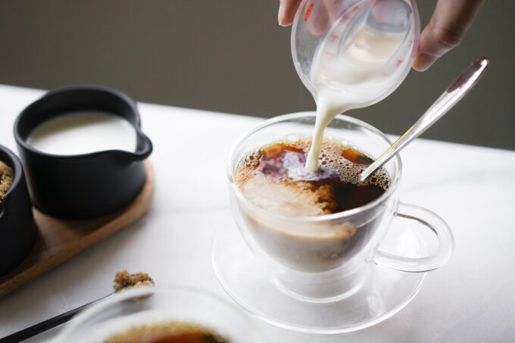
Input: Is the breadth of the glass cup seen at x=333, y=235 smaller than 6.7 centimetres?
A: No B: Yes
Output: A
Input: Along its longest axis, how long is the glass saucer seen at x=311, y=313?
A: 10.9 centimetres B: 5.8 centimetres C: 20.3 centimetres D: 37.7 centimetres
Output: A
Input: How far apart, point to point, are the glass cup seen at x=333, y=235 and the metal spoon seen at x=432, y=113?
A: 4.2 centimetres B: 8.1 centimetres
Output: B
